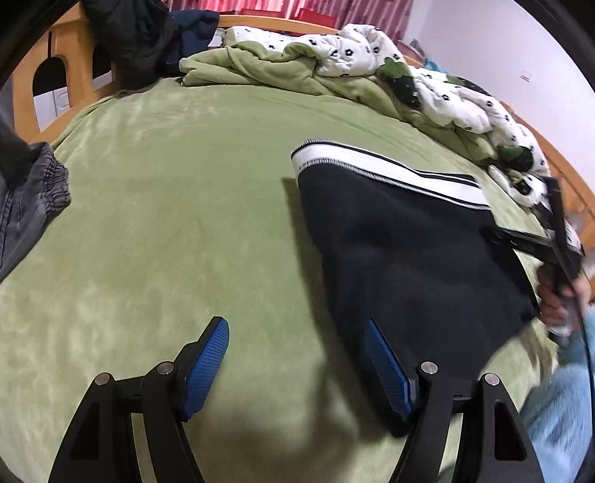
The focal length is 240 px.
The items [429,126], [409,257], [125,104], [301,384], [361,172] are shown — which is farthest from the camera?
[429,126]

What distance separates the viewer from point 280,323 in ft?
0.597

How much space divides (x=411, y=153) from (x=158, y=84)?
0.792 m

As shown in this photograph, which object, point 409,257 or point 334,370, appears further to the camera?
point 409,257

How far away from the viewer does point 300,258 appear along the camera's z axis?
0.752 feet

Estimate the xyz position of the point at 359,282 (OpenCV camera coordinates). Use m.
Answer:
(0.051, 0.033, 0.185)

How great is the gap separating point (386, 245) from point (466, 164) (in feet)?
2.341

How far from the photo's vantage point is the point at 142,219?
22.0 centimetres

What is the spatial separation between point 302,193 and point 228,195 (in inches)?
3.46

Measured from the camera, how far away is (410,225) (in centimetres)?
22.9

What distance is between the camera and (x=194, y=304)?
17.7 cm

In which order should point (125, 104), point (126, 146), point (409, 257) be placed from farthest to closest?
point (125, 104) > point (126, 146) > point (409, 257)

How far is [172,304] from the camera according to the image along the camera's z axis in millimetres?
172

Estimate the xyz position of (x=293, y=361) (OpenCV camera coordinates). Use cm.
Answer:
(-0.3, 9.1, 16.4)

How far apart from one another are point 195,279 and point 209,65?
685mm

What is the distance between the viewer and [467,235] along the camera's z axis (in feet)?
0.834

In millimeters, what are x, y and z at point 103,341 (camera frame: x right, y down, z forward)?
(-161, 78, 132)

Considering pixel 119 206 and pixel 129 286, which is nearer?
pixel 129 286

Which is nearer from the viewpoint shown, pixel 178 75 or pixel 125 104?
pixel 125 104

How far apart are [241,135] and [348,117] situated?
0.310 meters

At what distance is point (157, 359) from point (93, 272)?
11.6 cm

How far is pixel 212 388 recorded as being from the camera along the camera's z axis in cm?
13.7

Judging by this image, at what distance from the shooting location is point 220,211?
247 mm
